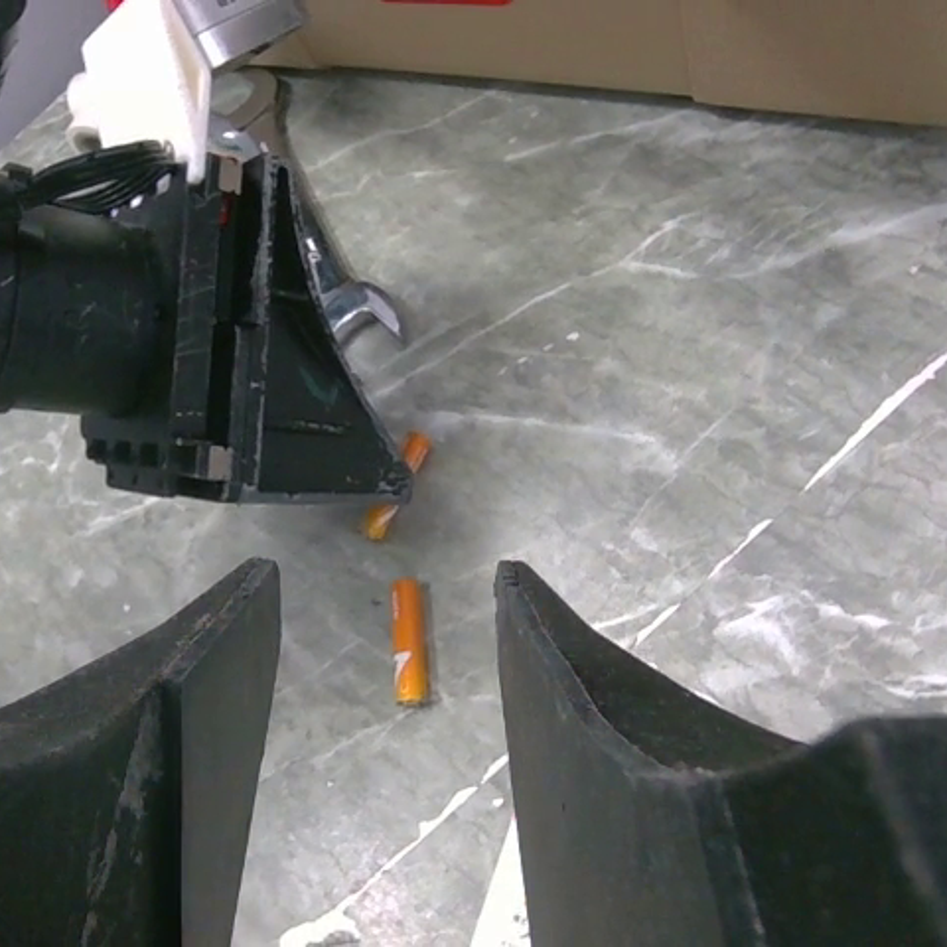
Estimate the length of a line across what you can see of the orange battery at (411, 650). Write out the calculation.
Actual size ≈ 4.3 cm
Opposite edges: (411, 579), (411, 705)
Apparent size = 705 − 579 = 126 px
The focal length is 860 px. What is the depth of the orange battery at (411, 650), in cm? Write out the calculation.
Distance from the camera = focal length × actual size ÷ apparent size = 860 × 4.3 ÷ 126 = 29.3 cm
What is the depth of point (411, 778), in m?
0.278
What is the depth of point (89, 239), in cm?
22.6
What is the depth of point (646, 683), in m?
0.090
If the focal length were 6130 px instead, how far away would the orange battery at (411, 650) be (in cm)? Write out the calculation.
Distance from the camera = focal length × actual size ÷ apparent size = 6130 × 4.3 ÷ 126 = 209.2 cm
